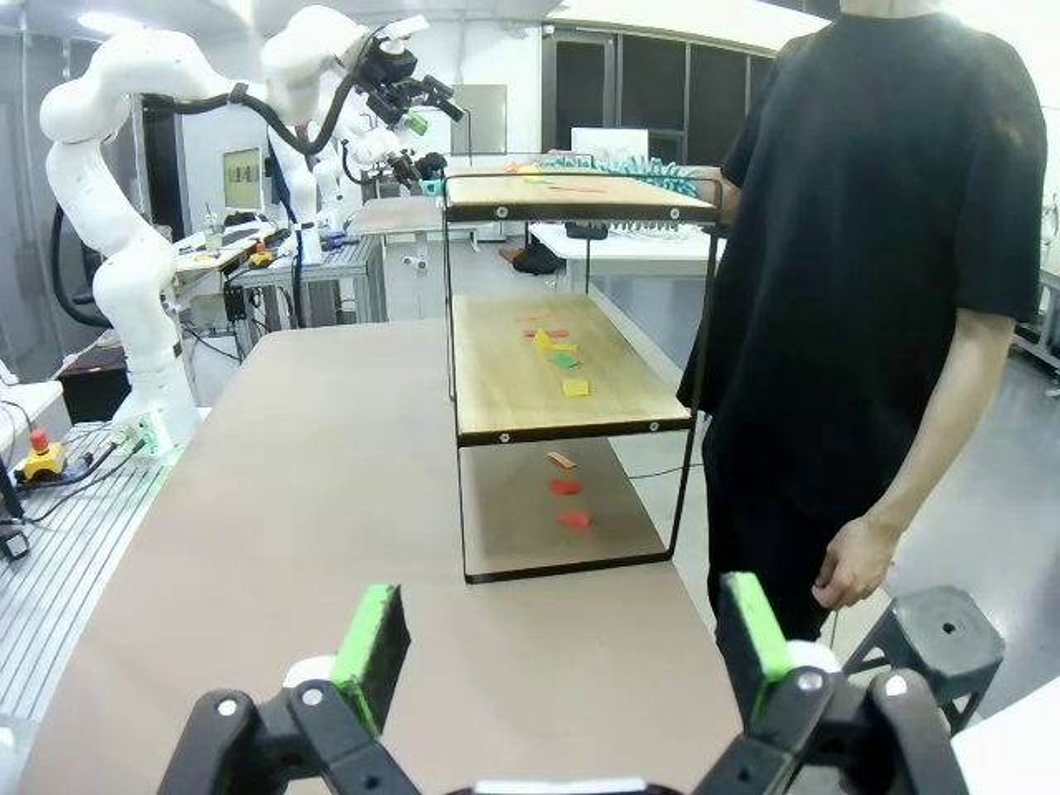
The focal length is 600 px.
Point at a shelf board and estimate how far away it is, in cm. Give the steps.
Pixel: (509, 381)
Opposite edges: (455, 372), (647, 365)
Size in the image = √((647 − 455)² + (372 − 365)²) = 192 px
Real size ≈ 19.4 cm
Depth = focal length × real size / size in the image = 600 × 19.4 / 192 = 60.6 cm
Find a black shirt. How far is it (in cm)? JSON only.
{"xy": [885, 161], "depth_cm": 43.8}
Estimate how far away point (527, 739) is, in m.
0.386
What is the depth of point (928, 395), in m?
0.498
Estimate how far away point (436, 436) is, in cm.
80.7
